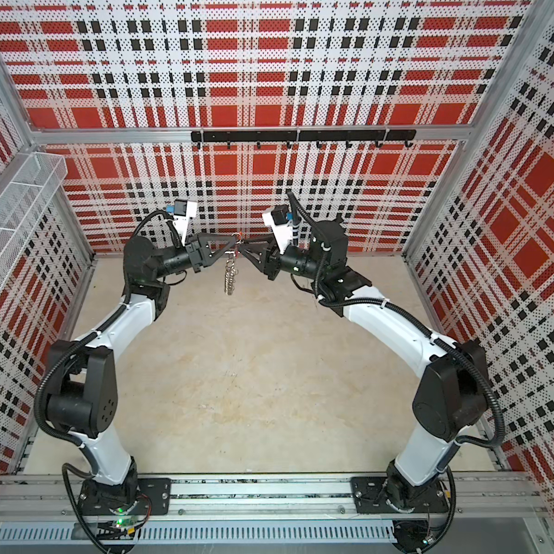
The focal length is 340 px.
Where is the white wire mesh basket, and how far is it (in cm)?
(45, 171), 93.7 cm
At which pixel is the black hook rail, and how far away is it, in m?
(259, 136), 0.910 m
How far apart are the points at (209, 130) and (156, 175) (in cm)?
23.2
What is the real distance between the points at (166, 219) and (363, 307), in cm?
41.1
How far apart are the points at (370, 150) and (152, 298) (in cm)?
77.0
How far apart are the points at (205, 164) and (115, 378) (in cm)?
72.2
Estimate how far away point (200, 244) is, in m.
0.699
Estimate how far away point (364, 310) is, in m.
0.580
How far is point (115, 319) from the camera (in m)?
0.572
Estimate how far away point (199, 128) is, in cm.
91.0
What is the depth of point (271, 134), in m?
0.895
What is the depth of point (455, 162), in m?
0.974
